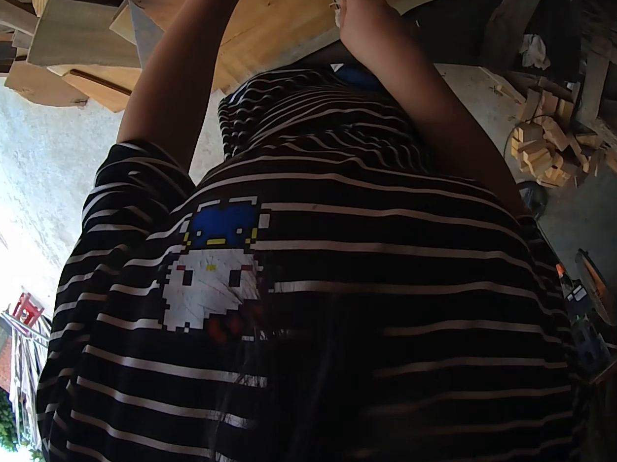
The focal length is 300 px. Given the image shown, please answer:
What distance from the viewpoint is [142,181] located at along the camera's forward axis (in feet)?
0.65

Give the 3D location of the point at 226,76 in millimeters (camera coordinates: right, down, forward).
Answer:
(-137, -253, 439)

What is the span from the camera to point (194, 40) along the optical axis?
228 millimetres

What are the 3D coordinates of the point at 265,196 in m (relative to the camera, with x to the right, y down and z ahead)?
(-0.020, -0.016, 0.136)

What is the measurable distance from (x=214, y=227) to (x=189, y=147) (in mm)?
178

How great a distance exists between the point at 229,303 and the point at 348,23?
296 mm

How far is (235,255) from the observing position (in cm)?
12.5

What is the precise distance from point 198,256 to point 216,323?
3.2 cm

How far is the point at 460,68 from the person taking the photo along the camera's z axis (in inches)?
41.30

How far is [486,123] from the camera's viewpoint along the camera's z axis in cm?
122.3

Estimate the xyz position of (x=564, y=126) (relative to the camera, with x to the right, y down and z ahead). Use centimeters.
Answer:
(124.0, -48.6, 100.9)

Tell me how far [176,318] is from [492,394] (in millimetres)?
156

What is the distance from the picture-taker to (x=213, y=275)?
0.403 ft

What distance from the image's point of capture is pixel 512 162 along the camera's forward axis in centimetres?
132.1

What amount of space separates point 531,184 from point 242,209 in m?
1.85

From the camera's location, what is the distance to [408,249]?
0.13 m

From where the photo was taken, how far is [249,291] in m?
0.12
